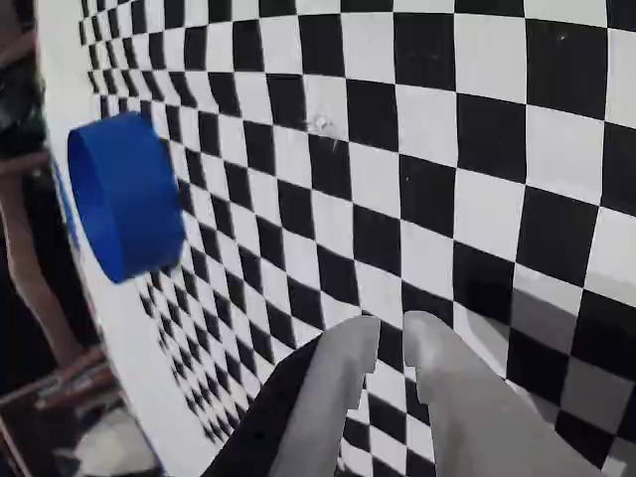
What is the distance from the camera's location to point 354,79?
152 millimetres

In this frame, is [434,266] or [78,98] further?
[78,98]

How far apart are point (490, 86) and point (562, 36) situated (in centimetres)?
2.4

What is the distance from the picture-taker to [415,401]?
0.614 feet

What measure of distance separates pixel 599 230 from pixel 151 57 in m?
0.222

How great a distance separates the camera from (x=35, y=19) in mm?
451

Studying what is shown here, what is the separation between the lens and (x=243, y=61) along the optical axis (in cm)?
18.7

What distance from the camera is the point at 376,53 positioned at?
0.143 meters

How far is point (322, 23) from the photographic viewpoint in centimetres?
15.3

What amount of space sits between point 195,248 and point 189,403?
195 mm

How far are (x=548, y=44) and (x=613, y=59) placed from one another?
0.016 metres

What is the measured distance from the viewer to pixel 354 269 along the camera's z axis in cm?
18.3

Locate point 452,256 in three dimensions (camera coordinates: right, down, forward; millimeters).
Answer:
(26, 6, 149)

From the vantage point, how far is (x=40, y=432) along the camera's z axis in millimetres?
1166

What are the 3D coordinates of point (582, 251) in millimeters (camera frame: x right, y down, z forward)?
(53, 4, 118)

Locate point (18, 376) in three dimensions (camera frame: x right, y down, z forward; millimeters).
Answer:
(-849, 354, 1058)

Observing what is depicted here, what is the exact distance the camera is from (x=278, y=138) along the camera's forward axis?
0.190 meters

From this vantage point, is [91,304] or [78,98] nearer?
[78,98]

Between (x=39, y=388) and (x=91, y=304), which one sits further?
(x=39, y=388)

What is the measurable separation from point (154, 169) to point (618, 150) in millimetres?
235

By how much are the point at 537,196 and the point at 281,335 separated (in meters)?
0.148

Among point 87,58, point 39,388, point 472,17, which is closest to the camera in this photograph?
point 472,17

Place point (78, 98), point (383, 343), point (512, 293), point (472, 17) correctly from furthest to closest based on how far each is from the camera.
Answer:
point (78, 98), point (383, 343), point (512, 293), point (472, 17)
